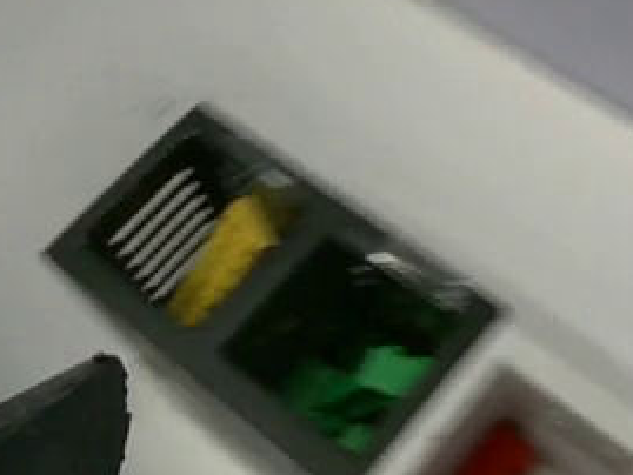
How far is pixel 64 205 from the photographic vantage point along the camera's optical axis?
618 millimetres

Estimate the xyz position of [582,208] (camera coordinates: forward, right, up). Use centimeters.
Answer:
(55.4, 16.3, 1.8)

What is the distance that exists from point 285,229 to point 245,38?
0.788 feet

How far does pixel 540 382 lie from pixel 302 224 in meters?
0.130

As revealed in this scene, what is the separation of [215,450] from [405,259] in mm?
182

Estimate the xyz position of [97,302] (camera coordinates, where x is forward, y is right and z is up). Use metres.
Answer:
(0.435, -0.099, -0.030)

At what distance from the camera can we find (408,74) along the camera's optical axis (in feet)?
2.044

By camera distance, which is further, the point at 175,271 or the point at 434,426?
the point at 175,271

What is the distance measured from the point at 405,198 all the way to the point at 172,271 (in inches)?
6.03

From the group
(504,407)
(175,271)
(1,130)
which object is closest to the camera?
(504,407)

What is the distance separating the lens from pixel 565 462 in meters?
0.430

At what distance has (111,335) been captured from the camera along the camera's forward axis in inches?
22.31

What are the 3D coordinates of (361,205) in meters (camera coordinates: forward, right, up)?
(0.580, 0.029, 0.020)

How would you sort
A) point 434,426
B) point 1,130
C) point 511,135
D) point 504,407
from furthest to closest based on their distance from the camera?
point 1,130 → point 511,135 → point 504,407 → point 434,426

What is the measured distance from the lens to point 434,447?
375 mm

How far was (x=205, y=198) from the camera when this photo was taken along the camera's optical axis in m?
0.502

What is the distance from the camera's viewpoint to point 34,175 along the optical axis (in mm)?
634

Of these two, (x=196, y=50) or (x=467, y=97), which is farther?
(x=196, y=50)

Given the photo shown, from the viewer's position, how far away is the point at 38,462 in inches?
4.72

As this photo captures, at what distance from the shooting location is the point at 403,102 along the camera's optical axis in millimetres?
613

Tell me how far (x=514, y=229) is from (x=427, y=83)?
12.5 centimetres

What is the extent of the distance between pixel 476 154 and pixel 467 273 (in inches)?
3.36

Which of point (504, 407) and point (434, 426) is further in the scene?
point (504, 407)
